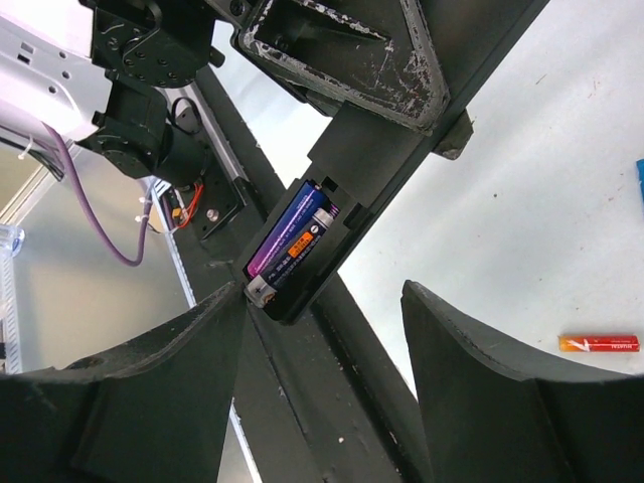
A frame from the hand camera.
Find the depth of the point at (x=314, y=393). Answer in a sentence.
Its depth is about 34.7 centimeters.

At what distance from the camera does the point at (x=63, y=20) appear? Tell me briefly.
About 22.4 centimeters from the camera.

Please compute the straight-line distance between the point at (x=545, y=115) and the point at (x=314, y=393). Answer in a sentence.
It's about 30.1 centimeters.

Report the depth value at the point at (x=214, y=88). Answer in a sentence.
Its depth is about 54.0 centimeters.

Depth of the point at (x=200, y=24) from the viewer? Tell me briefly.
Maybe 24.8 centimeters.

what depth is the point at (x=62, y=16) at
Answer in a sentence.
Its depth is about 22.2 centimeters.

